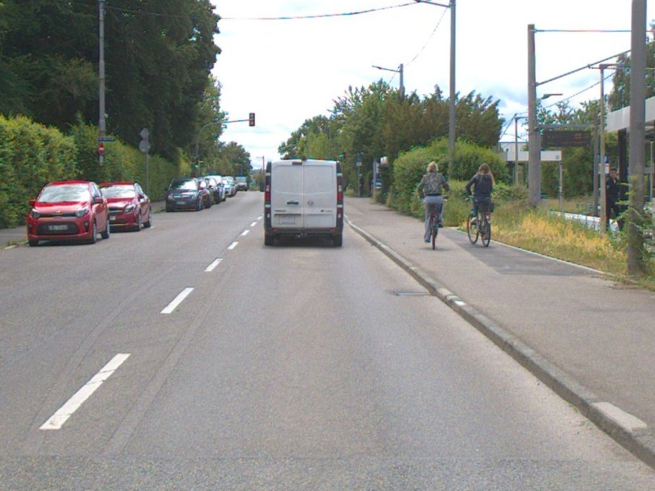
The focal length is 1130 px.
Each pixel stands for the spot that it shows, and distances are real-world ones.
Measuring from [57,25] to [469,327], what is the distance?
177ft

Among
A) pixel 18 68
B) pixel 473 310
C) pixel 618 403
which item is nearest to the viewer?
pixel 618 403

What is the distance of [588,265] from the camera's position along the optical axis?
1996 centimetres

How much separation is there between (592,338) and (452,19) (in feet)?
127

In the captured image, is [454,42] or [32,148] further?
[454,42]

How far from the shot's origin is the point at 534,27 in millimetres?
37099

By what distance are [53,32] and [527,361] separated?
56.4 meters

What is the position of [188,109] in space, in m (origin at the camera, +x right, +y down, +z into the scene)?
(-9.78, -9.13, 79.29)

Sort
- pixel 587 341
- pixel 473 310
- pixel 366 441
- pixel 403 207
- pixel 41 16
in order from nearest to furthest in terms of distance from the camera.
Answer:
pixel 366 441 → pixel 587 341 → pixel 473 310 → pixel 403 207 → pixel 41 16

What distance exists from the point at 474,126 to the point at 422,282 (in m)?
39.0

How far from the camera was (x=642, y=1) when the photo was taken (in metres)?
17.1

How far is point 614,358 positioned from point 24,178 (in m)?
29.2

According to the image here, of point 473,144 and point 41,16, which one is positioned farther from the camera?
point 41,16

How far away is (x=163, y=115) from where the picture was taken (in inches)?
2969

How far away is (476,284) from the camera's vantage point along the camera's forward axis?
1661 centimetres

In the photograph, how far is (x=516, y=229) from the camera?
1272 inches

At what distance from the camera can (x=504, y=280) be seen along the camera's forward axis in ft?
56.8

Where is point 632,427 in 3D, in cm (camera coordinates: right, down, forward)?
(184, 104, 687)

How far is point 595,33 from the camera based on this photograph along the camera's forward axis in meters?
37.0

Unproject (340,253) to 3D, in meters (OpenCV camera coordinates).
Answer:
(0.27, 0.17, 24.57)

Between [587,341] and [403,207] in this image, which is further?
[403,207]

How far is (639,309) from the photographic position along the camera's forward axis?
1347cm

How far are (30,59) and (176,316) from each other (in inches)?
2093
